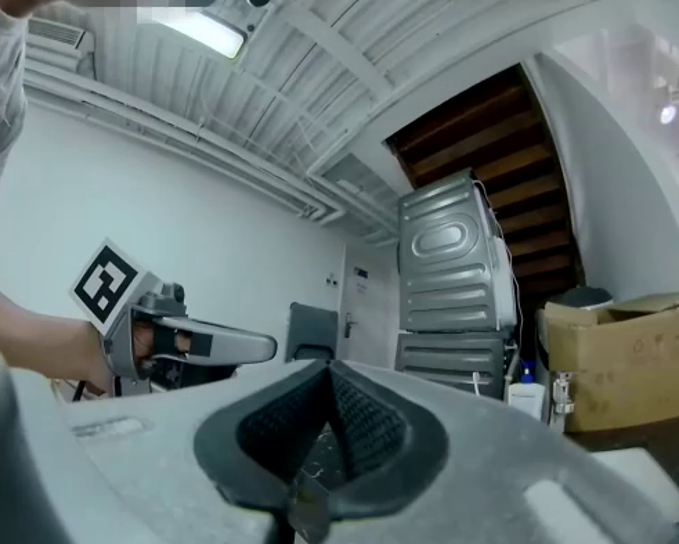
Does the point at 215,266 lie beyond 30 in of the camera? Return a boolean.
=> true
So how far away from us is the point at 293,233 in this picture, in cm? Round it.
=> approximately 255 cm
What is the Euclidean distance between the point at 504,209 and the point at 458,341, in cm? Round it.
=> approximately 158 cm
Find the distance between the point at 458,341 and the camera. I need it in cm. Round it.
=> approximately 84 cm
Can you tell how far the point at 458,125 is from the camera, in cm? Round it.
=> approximately 136 cm
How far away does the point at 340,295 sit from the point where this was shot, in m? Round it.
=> approximately 2.84 m
